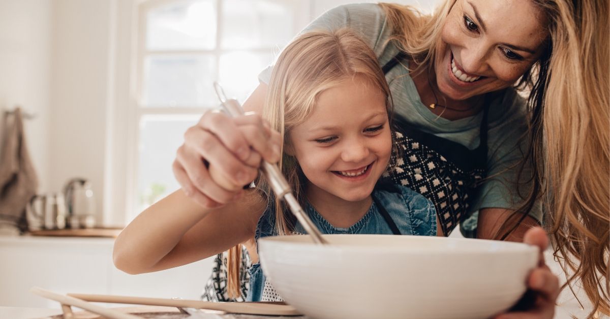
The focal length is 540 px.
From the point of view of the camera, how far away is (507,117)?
117 cm

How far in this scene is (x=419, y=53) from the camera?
1.10m

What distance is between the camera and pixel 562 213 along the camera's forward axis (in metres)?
0.94

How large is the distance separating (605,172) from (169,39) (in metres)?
2.50

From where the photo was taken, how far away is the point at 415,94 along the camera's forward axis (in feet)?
3.65

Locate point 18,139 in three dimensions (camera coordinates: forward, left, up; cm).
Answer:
(262, 139, 10)

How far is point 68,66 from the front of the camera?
291 centimetres

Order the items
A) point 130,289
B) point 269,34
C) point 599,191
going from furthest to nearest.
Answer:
point 269,34, point 130,289, point 599,191

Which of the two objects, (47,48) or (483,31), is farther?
(47,48)

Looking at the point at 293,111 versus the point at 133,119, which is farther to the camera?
the point at 133,119

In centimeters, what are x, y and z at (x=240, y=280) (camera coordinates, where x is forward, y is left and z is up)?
(111, 13, -25)

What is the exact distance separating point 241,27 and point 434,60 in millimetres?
1967

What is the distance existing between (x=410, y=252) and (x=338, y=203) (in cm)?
62

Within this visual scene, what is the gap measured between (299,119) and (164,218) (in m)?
0.30

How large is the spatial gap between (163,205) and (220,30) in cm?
231

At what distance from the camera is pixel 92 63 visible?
113 inches

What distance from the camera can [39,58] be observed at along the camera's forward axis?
112 inches

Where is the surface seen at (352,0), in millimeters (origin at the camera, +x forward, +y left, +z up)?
(2500, -221, 737)

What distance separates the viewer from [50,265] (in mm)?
2445

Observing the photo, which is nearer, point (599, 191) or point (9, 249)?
point (599, 191)

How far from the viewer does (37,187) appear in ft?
8.87

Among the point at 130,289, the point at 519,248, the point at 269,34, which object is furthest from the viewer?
the point at 269,34

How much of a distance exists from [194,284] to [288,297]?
76.2 inches
